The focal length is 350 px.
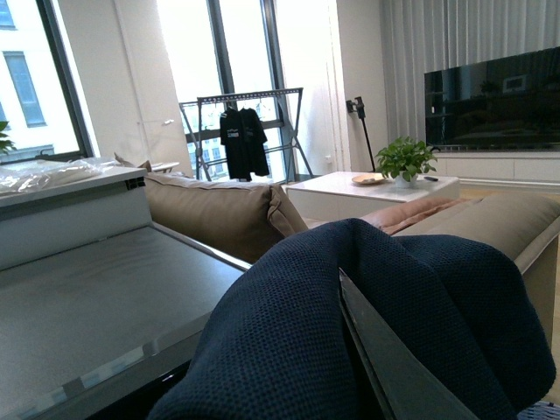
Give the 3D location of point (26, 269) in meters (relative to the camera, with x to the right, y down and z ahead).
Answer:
(-0.410, 0.087, 0.561)

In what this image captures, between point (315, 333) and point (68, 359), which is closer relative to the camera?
point (315, 333)

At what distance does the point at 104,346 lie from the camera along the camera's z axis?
31.3 centimetres

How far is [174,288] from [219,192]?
1.485 feet

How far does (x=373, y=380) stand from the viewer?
0.063m

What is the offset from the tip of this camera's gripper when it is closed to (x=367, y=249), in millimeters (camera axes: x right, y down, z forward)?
(17, -8, 4)

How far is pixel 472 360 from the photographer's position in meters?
0.089

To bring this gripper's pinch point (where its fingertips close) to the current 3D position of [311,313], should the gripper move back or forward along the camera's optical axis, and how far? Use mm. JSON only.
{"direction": "back", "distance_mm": 29}

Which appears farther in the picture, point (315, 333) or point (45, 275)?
point (45, 275)

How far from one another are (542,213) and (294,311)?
110.5cm

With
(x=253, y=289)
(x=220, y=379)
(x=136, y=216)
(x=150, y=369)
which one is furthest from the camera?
(x=136, y=216)

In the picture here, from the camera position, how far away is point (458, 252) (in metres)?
0.105

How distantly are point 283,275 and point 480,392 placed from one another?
5.7 centimetres

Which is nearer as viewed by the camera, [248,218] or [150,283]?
[150,283]

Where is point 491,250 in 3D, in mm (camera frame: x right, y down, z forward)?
(62, 10, 102)

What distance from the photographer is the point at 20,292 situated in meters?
0.467

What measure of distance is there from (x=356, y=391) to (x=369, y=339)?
0.010 m

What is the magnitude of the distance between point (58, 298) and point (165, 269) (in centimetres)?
13.2

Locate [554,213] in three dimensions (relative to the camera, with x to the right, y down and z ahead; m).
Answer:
(0.756, -0.004, 0.951)

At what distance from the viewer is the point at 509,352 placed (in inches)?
3.76

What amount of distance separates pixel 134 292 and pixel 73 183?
0.340 metres

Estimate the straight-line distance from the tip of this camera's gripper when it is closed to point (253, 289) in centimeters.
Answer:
2.5

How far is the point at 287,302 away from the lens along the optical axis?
0.075 meters

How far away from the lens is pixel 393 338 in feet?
0.235

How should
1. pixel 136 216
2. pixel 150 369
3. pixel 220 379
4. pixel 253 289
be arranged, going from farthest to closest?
pixel 136 216, pixel 150 369, pixel 253 289, pixel 220 379

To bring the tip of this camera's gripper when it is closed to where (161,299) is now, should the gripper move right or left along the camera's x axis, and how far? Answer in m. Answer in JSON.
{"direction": "left", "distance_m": 0.143}

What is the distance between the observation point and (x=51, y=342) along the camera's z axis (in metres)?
0.331
